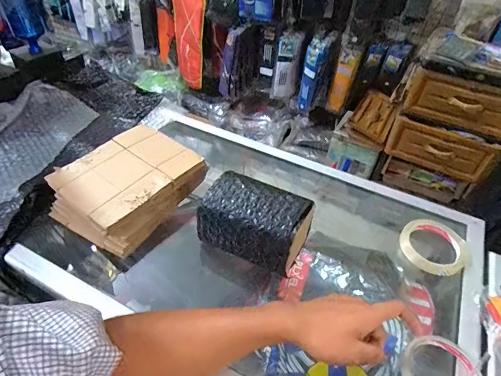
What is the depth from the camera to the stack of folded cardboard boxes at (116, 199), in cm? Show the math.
Edge pixels: (72, 231), (167, 136)
True size across the view ≈ 22.5 cm
Size in the image = √((167 − 72)² + (231 − 136)²) = 134 px
Focal length ≈ 340 px
Distance = focal length × true size ÷ size in the image = 340 × 22.5 ÷ 134 = 57.1 cm
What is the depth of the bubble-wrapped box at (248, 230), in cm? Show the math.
Edge pixels: (201, 197), (305, 241)
True size across the view ≈ 16.3 cm
Size in the image = √((305 − 201)² + (241 − 197)²) = 113 px
Distance = focal length × true size ÷ size in the image = 340 × 16.3 ÷ 113 = 49.0 cm
